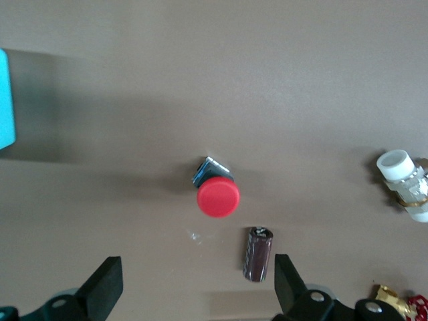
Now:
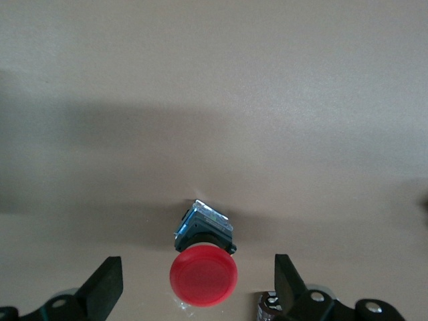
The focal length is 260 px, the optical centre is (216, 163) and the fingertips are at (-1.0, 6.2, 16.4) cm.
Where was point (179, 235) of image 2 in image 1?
[197, 178]
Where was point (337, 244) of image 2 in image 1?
[306, 192]
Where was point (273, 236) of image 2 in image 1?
[261, 185]
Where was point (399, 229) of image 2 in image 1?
[350, 182]
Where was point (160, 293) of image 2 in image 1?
[178, 226]
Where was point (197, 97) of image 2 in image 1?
[211, 83]
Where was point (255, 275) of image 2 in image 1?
[247, 213]
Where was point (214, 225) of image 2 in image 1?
[221, 171]
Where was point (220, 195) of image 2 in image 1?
[224, 154]
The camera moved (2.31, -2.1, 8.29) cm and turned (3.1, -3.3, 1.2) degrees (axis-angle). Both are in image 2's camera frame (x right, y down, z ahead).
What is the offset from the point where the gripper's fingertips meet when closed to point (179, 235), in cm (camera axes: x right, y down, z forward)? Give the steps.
Same point in image 1: (197, 178)
Lens distortion: small
Without the rotation = (197, 178) rotated by (-3.1, 3.3, -1.2) degrees = (212, 192)
Shift in y = 192 − 235 = -43 px
Pixels from centre = 192 − 163 = 29 px
Depth = (focal length × move down − pixels from centre × move ahead) ÷ shift = (260 × (-2.1) − 29 × 8.29) ÷ (-43) = (-546 − 240.41) ÷ (-43) = -786.41 ÷ (-43) = 18.3 cm
Right of the camera = (x − centre x) × depth ÷ focal length = (179 − 216) × 18.3 ÷ 260 = -2.6 cm
Down from the camera = (y − centre y) × depth ÷ focal length = (235 − 163) × 18.3 ÷ 260 = 5.1 cm
Offset = (right, down, depth) − fingertips = (-2.6, 5.1, 18.3) − (-1.0, 6.2, 16.4) = (-1.6, -1.1, 1.9) cm
Between the fingers? no
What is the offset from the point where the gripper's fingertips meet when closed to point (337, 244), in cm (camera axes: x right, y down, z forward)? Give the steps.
Same point in image 1: (306, 192)
Lens distortion: small
Without the rotation = (306, 192) rotated by (-3.1, 3.3, -1.2) degrees = (325, 205)
Shift in y = 205 − 244 = -39 px
Pixels from centre = 205 − 163 = 42 px
Depth = (focal length × move down − pixels from centre × move ahead) ÷ shift = (260 × (-2.1) − 42 × 8.29) ÷ (-39) = (-546 − 348.18) ÷ (-39) = -894.18 ÷ (-39) = 22.9 cm
Right of the camera ≈ 10.8 cm
Down from the camera ≈ 7.2 cm
Offset = (right, down, depth) − fingertips = (10.8, 7.2, 22.9) − (-1.0, 6.2, 16.4) = (11.8, 1.0, 6.5) cm
Between the fingers? no
